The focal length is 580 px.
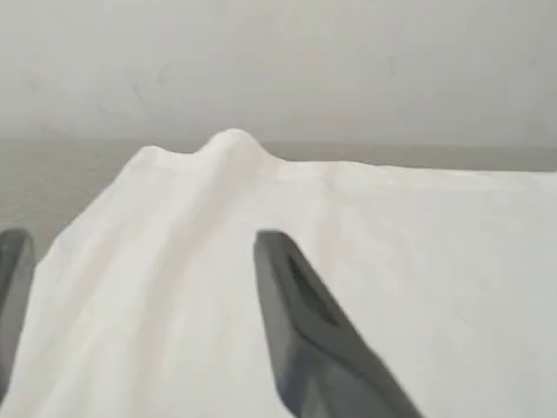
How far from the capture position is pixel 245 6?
1.716 feet

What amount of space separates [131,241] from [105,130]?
347 mm

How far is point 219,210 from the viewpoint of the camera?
1.241 ft

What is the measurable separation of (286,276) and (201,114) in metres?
0.54

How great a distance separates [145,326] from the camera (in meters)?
0.30

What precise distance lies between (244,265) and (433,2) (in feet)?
0.94

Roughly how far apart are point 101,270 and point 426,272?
180 millimetres

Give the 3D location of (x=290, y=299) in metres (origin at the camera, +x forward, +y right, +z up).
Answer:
(0.095, 0.001, -0.014)

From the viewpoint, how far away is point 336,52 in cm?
53.8

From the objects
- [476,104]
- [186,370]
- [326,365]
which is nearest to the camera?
[326,365]

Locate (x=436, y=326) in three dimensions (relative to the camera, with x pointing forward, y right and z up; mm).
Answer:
(297, 71, -54)

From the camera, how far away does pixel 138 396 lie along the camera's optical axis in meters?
0.27

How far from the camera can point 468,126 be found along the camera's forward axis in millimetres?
564

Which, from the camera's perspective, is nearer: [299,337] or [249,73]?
[299,337]

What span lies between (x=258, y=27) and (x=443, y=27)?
0.15 meters

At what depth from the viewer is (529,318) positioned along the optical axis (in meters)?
0.30

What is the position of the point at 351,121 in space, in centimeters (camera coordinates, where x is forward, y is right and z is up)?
(58.7, 6.7, 8.4)

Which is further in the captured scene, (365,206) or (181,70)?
(181,70)

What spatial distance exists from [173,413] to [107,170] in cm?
24.7

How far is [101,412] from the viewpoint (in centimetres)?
26.7

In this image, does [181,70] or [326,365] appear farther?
[181,70]

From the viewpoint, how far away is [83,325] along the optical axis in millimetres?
308

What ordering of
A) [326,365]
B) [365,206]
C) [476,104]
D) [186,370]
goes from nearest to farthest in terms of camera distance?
[326,365]
[186,370]
[365,206]
[476,104]
